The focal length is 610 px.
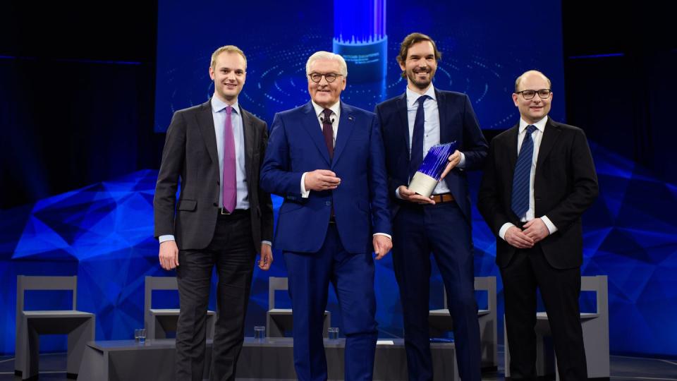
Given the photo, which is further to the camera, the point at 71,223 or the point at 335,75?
the point at 71,223

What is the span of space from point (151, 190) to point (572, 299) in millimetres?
4486

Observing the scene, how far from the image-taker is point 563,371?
267cm

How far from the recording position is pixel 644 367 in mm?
5070

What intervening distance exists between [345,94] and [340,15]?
2.60 feet

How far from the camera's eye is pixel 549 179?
2777 mm

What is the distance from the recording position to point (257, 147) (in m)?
2.93

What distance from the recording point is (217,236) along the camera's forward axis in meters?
2.75

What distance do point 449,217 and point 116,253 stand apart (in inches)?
169

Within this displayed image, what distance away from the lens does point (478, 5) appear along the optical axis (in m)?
6.02

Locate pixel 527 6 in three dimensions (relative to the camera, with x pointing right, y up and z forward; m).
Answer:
(1.84, 1.79, 5.98)

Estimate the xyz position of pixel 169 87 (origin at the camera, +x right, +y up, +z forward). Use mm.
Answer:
(-1650, 1002, 5988)

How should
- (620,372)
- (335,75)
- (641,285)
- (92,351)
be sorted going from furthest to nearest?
(641,285) > (620,372) > (92,351) > (335,75)

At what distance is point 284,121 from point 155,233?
78 cm

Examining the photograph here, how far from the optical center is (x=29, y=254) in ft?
19.1

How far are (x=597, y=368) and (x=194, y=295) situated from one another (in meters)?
2.93

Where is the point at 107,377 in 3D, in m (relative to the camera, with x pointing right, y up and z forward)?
(-1.15, -0.93, 3.05)

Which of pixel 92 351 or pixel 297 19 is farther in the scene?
pixel 297 19

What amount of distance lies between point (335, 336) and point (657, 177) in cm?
397

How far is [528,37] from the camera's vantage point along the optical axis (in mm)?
5965

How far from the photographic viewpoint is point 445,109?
9.40ft

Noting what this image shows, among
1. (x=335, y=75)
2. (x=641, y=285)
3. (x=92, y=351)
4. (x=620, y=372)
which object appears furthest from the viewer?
(x=641, y=285)

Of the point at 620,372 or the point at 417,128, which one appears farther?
the point at 620,372
